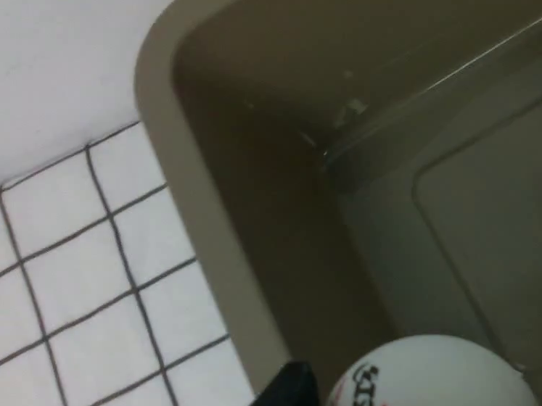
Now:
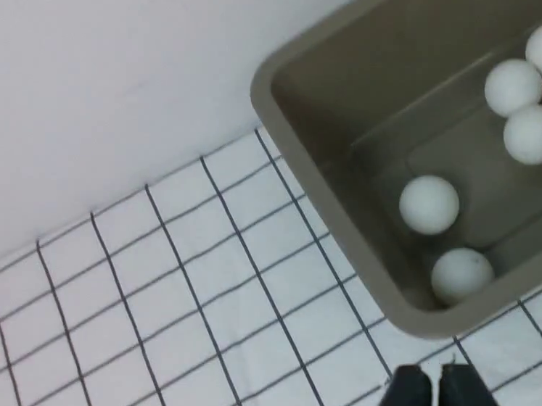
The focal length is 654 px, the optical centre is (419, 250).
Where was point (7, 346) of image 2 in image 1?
out of view
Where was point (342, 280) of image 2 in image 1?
hidden
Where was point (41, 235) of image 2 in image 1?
out of view
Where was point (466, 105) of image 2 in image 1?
[520, 97]
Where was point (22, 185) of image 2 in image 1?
out of view
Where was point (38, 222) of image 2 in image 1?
out of view
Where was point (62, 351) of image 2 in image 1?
out of view
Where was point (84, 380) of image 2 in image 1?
out of view
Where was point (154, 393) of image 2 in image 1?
out of view
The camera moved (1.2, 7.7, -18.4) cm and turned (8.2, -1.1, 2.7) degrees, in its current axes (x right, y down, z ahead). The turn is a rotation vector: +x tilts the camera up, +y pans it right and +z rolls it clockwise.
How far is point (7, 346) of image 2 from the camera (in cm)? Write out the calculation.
In image 1: out of view, so can't triangulate
Estimated depth ~ 48.0 cm
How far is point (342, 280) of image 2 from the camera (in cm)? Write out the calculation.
In image 1: hidden, so can't triangulate
Estimated depth ~ 44.4 cm
